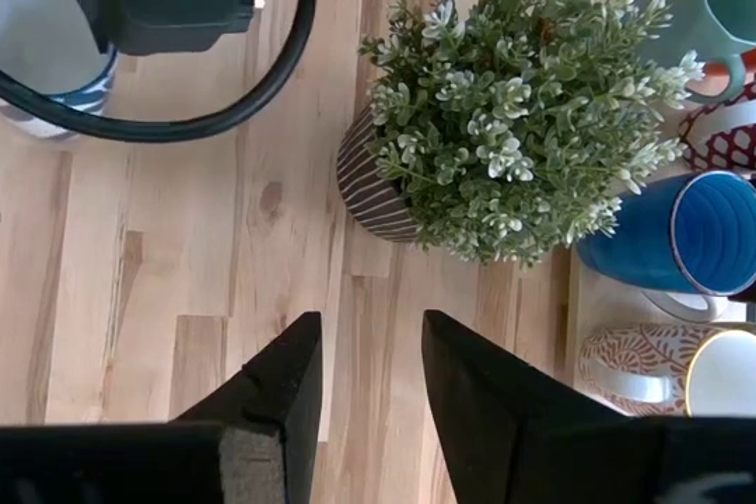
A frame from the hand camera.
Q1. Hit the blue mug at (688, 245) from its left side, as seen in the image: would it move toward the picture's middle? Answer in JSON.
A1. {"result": "no"}

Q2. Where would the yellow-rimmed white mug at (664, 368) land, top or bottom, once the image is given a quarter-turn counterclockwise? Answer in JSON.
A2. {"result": "top"}

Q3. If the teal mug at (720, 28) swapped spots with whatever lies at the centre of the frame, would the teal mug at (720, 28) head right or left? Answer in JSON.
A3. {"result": "left"}

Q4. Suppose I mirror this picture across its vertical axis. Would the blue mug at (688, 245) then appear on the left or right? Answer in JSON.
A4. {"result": "left"}

